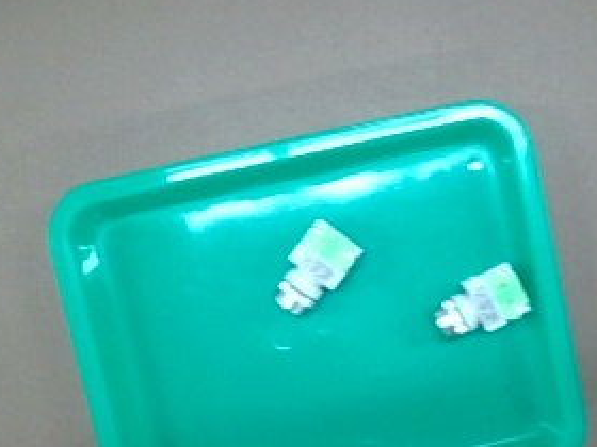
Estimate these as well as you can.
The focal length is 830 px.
> Depth estimate for the green tray @ (314, 439), please. (in inches) Number only.
23.1
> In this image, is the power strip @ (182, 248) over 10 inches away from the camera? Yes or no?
Not in this picture.
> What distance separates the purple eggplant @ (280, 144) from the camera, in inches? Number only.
No purple eggplant visible.
